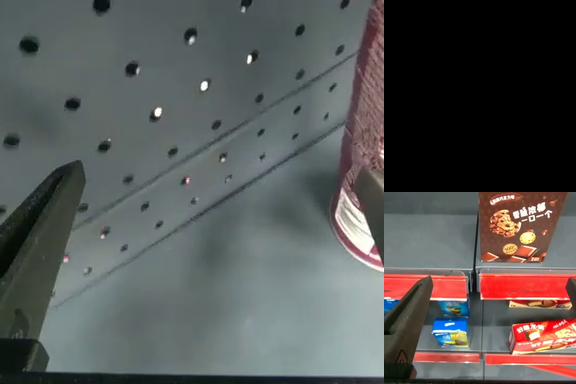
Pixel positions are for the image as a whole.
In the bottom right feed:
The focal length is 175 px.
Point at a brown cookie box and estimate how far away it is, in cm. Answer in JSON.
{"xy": [522, 226], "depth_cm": 20.7}
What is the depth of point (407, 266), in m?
0.26
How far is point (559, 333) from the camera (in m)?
0.50
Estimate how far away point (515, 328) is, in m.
0.51
